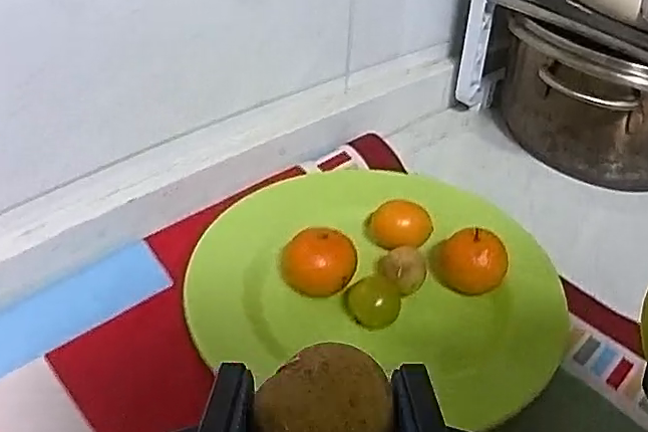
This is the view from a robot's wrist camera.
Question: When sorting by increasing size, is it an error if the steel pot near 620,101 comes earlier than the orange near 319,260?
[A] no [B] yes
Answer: B

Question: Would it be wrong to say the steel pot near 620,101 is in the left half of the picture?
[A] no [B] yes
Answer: B

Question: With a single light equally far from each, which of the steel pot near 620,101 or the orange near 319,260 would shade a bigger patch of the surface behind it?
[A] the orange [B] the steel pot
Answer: B

